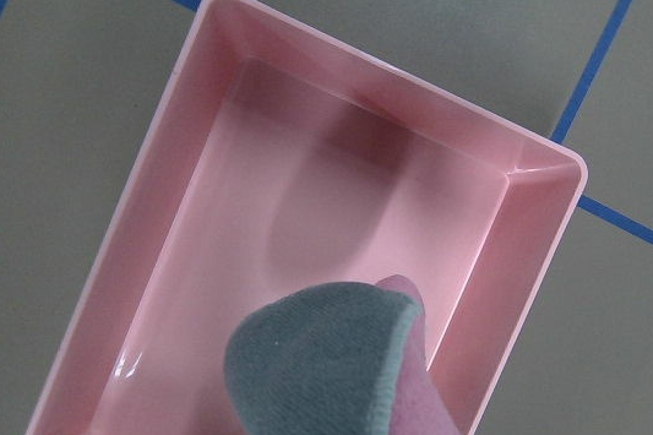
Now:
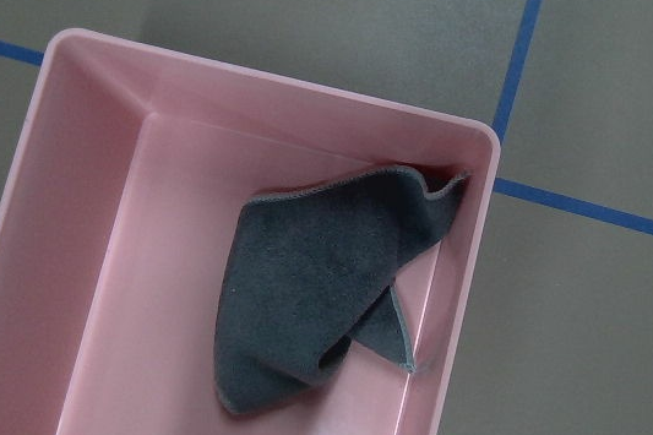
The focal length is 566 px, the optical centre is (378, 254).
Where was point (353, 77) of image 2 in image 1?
[441, 59]
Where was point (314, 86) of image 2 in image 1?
[441, 91]
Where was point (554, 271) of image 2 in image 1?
[575, 265]
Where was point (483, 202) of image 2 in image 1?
[564, 220]
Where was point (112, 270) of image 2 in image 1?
[192, 201]
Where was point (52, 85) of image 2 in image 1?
[198, 38]
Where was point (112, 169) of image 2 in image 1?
[210, 109]
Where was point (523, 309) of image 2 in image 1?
[544, 293]
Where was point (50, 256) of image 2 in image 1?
[159, 191]
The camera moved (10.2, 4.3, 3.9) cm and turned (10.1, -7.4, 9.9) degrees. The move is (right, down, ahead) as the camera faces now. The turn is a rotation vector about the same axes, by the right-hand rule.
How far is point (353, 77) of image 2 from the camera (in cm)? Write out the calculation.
Same point in image 1: (441, 59)
Lens distortion: small
Without the rotation = (441, 59) rotated by (-10.1, 7.4, -9.9) degrees = (486, 149)
Shift in x = 486 − 353 = 133 px
Pixels from centre = 486 − 378 = 108 px
Depth = (focal length × move right − pixels from centre × move ahead) ÷ shift = (566 × 10.2 − 108 × 3.9) ÷ 133 = (5773.2 − 421.2) ÷ 133 = 5352 ÷ 133 = 40.2 cm
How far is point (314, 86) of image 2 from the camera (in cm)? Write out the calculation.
Same point in image 1: (441, 91)
Lens distortion: small
Without the rotation = (441, 91) rotated by (-10.1, 7.4, -9.9) degrees = (492, 178)
Shift in x = 492 − 314 = 178 px
Pixels from centre = 492 − 378 = 114 px
Depth = (focal length × move right − pixels from centre × move ahead) ÷ shift = (566 × 10.2 − 114 × 3.9) ÷ 178 = (5773.2 − 444.6) ÷ 178 = 5328.6 ÷ 178 = 29.9 cm
